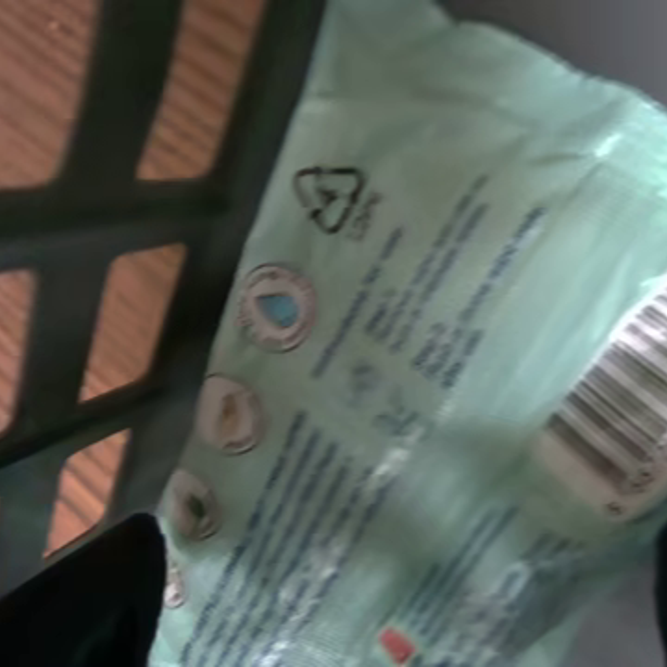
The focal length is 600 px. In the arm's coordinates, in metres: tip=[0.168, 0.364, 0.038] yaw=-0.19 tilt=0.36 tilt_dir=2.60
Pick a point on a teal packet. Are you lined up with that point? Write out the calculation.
Teal packet: at (551, 321)
Spot straight below the gripper: (396, 547)
Error right in the picture: about 0.020 m
Error up in the picture: about 0.038 m
Picture right, in the arm's axes = (cos(yaw), sin(yaw)) = (cos(-0.19), sin(-0.19)) = (0.982, -0.189)
Picture up, in the arm's axes = (-sin(yaw), cos(yaw)) = (0.189, 0.982)
Move = error right * picture right + error up * picture up = 0.020 * (0.982, -0.189) + 0.038 * (0.189, 0.982) = (0.027, 0.034) m
Target = tip + move = (0.168, 0.364) + (0.027, 0.034) = (0.195, 0.398) m
Length of the move = sqrt(0.027^2 + 0.034^2) = 0.043 m
Lined up (within 0.02 m)? 0.043 >= 0.02, so no
